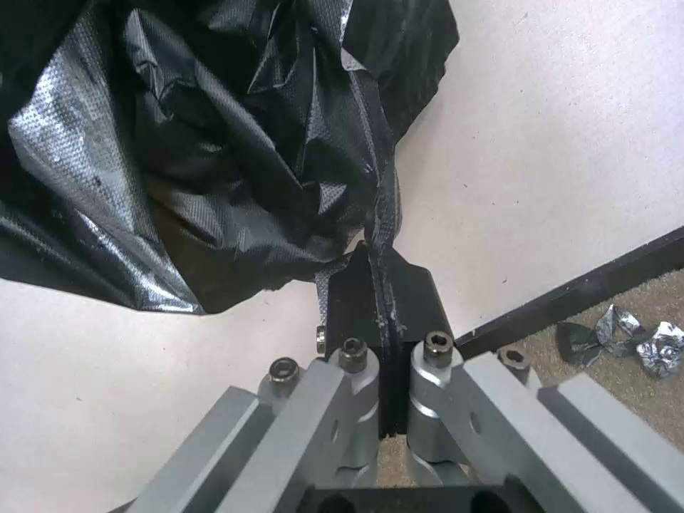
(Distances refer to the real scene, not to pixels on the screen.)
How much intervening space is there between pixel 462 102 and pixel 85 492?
1.088m

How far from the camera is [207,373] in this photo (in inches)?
22.67

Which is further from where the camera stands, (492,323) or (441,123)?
(492,323)

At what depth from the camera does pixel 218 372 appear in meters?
0.575

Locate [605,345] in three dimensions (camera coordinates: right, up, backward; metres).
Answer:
(0.364, -0.092, -0.471)

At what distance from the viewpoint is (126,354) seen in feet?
1.742

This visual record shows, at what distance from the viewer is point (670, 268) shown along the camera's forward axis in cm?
45.4

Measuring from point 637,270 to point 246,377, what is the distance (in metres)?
0.596

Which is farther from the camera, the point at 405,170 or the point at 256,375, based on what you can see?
the point at 256,375

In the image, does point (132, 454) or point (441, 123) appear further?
point (132, 454)

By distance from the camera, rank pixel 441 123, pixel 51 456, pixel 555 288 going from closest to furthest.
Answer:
pixel 441 123, pixel 555 288, pixel 51 456

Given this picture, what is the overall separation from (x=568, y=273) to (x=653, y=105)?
18.9 cm

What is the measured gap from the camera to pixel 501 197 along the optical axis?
0.395 meters

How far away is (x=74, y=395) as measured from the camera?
1.946ft

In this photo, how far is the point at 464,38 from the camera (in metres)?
0.295

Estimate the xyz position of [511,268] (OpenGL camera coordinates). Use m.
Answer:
(0.230, -0.012, -0.468)

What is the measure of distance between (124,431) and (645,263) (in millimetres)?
907

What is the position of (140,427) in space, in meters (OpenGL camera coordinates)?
(-0.400, -0.251, -0.672)

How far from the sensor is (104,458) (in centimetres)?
74.9

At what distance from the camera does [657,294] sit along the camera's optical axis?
0.457 meters

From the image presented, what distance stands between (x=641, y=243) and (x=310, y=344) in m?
0.470

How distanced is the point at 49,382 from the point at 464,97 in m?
0.704

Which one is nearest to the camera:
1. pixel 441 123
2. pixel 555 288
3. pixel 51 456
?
pixel 441 123
